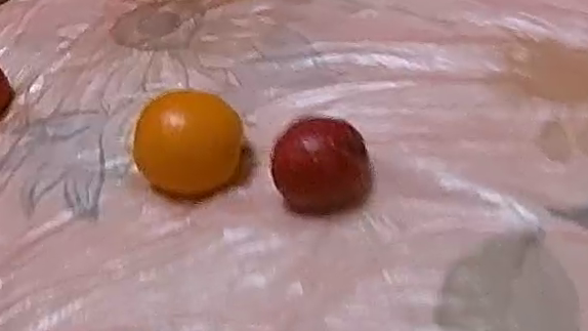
1. Suppose the image is rotated so its left edge becomes the top edge. Would the red fruit @ (322,164) be above or below the small orange @ (191,135)?
below
2. If you packed items into a bag while scanning the picture left to right, would the small orange @ (191,135) go in after the red fruit @ (322,164)?
no
